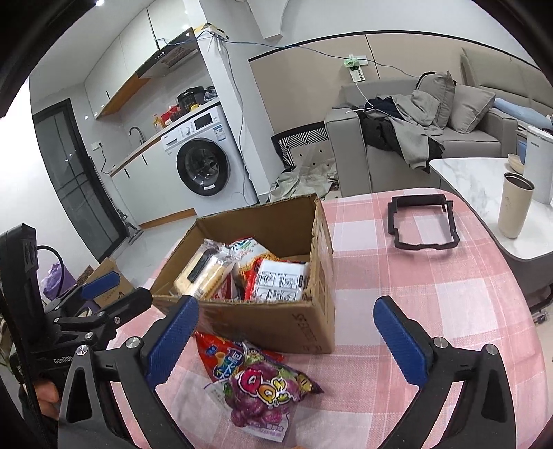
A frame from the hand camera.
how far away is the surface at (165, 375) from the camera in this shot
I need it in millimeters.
Approx. 61 millimeters.

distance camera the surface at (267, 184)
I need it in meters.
Approx. 1.534 meters.

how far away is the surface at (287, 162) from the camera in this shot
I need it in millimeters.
Approx. 1875 millimeters.

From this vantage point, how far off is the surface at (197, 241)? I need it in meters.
Approx. 0.293 meters.

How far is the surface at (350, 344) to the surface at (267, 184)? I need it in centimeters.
Approx. 145.3 centimeters.

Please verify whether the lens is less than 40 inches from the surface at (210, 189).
Nope.

